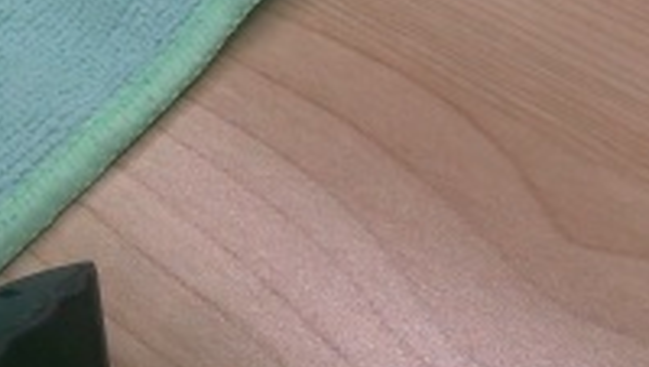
Which of these two is further from the camera: the surface at (x=608, y=238), the surface at (x=17, y=82)?
Answer: the surface at (x=17, y=82)
Say the depth of the surface at (x=524, y=209). In cm, please.
Answer: 10.8 centimeters
So how far is the surface at (x=618, y=306) from the surface at (x=219, y=313), in cm?
Answer: 5.9 centimeters
how far away is the surface at (x=423, y=365) from the surface at (x=17, y=82)
In cm, please.
Answer: 8.5 centimeters
What's the z-distance of the surface at (x=423, y=365) from the camera, in cm?
Answer: 9.7 centimeters
What's the camera's distance to the surface at (x=540, y=170), in cm?
Answer: 11.2 centimeters
What's the straight distance from the surface at (x=524, y=209) over to the surface at (x=540, y=170), in cm?
Answer: 0.8 centimeters
